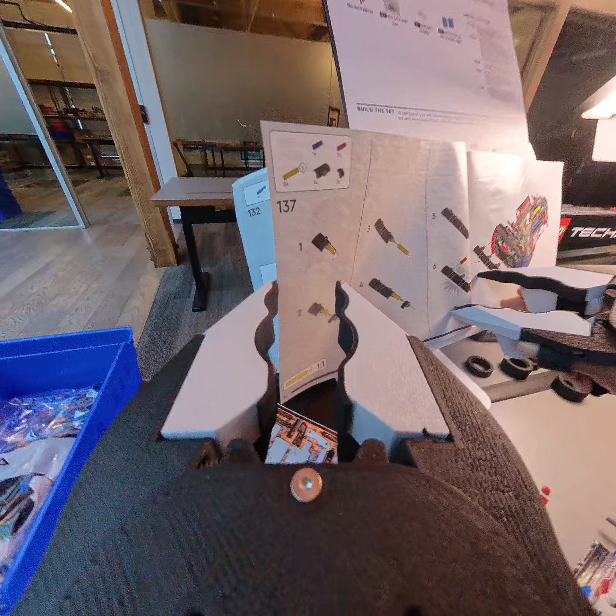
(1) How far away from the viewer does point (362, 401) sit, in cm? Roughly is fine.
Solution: Roughly 7 cm.
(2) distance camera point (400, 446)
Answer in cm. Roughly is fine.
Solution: Its depth is about 6 cm.
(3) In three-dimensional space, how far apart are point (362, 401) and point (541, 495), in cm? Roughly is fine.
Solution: Somewhere around 41 cm.
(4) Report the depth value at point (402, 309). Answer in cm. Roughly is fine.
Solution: Somewhere near 25 cm.
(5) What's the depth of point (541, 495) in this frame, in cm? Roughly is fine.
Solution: That's 31 cm.
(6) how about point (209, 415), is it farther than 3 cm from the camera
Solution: yes
